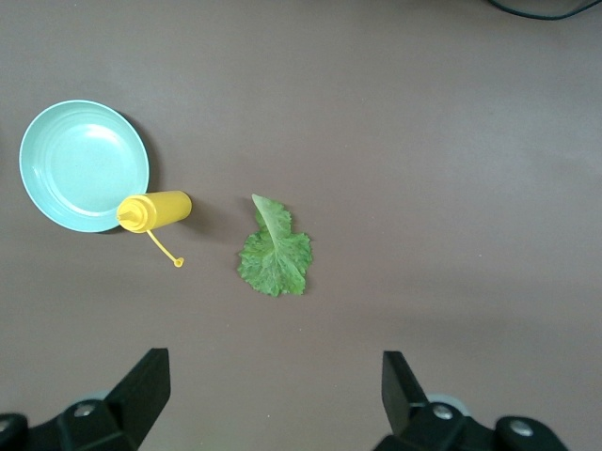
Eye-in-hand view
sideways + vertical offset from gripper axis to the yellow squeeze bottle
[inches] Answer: left by 7.0, up by 1.7
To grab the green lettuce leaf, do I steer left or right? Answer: left
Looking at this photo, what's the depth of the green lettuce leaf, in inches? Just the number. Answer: 22.3
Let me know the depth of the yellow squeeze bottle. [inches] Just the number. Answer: 17.0
